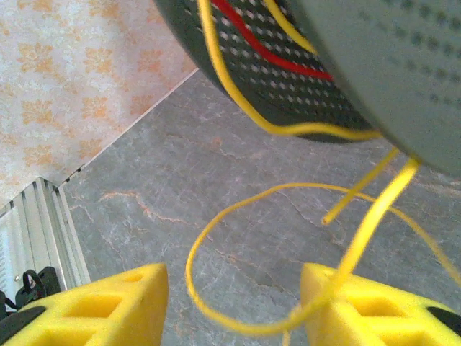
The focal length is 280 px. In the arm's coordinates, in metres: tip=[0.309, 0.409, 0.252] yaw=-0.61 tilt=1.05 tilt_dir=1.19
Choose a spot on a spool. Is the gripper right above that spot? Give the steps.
Spool: at (404, 72)
Spot straight below the gripper: (320, 320)
Offset right in the picture ≈ 0.054 m
Offset up in the picture ≈ 0.026 m
Picture right, in the arm's axes = (cos(yaw), sin(yaw)) = (cos(-0.61), sin(-0.61)) = (0.820, -0.573)
Picture up, in the arm's axes = (-sin(yaw), cos(yaw)) = (0.573, 0.820)
Move = offset right × picture right + offset up × picture up = 0.054 × (0.820, -0.573) + 0.026 × (0.573, 0.820) = (0.059, -0.010) m
New position = tip + move = (0.309, 0.409) + (0.059, -0.010) = (0.368, 0.399) m
Distance to move = √(0.059² + (-0.010)²) = 0.060 m
Lined up (within 0.02 m)? 0.060 ≥ 0.02, so no
